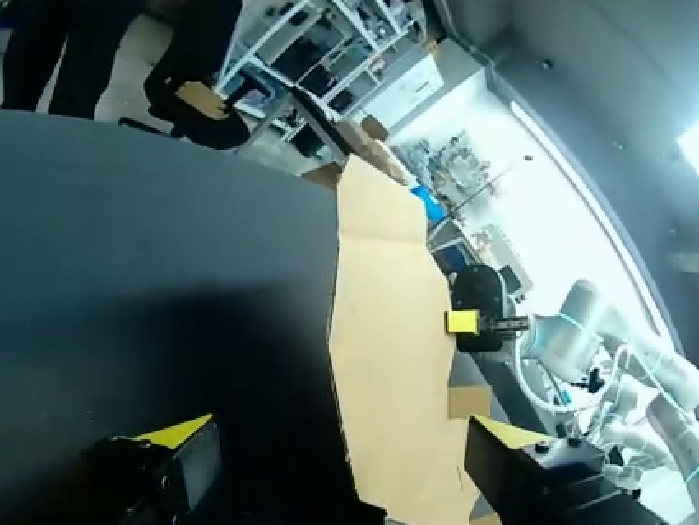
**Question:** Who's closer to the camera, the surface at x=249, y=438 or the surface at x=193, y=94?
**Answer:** the surface at x=249, y=438

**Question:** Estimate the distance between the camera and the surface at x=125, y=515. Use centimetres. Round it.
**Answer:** 4 cm

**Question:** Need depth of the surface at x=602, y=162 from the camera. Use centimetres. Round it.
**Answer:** 349 cm

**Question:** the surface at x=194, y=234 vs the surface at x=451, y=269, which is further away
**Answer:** the surface at x=451, y=269

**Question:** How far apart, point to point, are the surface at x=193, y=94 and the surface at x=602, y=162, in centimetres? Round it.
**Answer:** 456 cm

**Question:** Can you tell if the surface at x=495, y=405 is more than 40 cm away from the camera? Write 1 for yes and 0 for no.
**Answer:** 1

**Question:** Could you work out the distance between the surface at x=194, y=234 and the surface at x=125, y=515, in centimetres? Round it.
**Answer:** 28 cm

